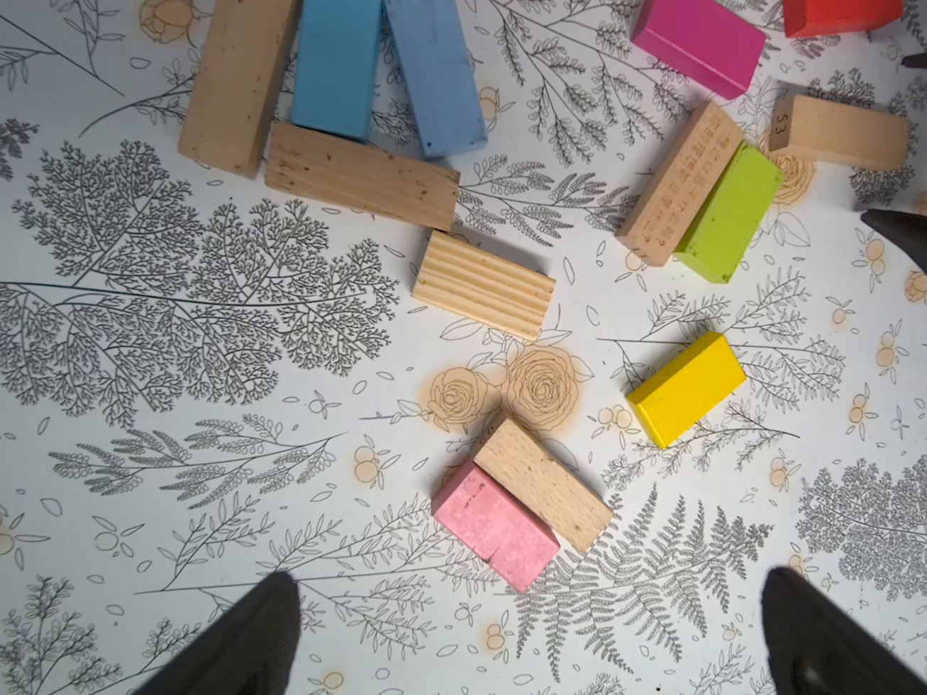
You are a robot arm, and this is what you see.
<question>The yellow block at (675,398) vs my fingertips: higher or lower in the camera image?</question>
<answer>Higher.</answer>
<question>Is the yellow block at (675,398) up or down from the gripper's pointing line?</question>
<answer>Down.</answer>
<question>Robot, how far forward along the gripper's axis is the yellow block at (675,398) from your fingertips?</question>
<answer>0.135 m.</answer>
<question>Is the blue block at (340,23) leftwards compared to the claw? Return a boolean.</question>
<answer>True</answer>
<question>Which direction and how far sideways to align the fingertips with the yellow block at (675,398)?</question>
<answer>0.076 m to the right.</answer>
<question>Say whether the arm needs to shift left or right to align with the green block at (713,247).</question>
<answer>Right.</answer>
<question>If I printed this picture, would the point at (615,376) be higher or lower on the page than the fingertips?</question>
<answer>Higher.</answer>
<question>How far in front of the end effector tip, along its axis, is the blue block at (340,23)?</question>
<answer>0.156 m.</answer>
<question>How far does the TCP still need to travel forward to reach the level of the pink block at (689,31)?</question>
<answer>0.192 m.</answer>
